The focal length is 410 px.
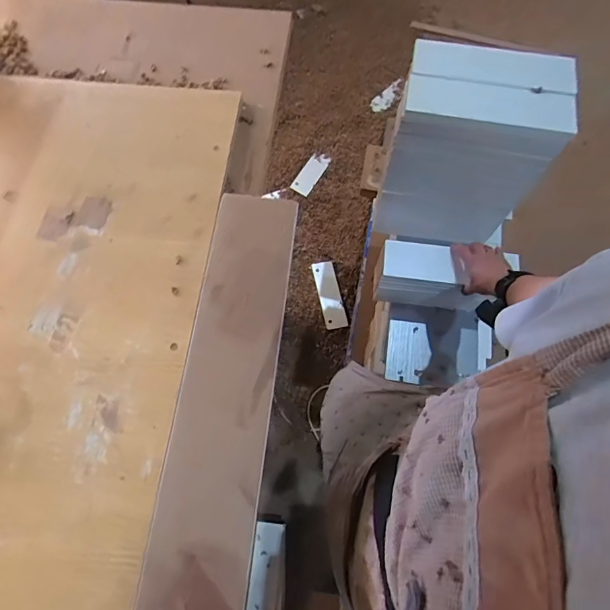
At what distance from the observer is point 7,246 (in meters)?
0.486

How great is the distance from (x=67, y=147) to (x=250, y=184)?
0.249 m

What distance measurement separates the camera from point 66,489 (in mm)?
400

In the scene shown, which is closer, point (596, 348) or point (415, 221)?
point (596, 348)

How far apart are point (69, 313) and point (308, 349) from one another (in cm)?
117.4

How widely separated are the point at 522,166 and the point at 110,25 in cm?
74.9

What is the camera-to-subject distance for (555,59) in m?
0.719

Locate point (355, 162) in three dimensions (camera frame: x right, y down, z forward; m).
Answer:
(0.234, -0.666, 1.911)

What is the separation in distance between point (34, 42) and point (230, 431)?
2.244ft

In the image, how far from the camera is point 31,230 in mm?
499

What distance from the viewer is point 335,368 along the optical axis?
1.579 m

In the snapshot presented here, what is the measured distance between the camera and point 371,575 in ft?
1.328

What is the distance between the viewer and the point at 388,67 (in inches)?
83.38

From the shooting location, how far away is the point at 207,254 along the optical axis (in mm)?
486

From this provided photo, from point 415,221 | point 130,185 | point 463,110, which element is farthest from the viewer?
point 415,221

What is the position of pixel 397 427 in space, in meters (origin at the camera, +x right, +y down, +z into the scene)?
(0.124, 0.164, 0.547)

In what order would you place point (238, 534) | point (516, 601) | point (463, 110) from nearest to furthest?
1. point (516, 601)
2. point (238, 534)
3. point (463, 110)

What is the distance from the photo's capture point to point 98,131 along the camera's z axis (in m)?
0.546

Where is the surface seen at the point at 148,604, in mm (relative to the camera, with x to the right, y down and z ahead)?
(-139, 267, 363)

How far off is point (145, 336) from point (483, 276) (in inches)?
22.81

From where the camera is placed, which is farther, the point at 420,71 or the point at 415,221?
the point at 415,221

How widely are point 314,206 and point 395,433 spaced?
4.601 ft

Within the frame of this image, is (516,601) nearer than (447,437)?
Yes
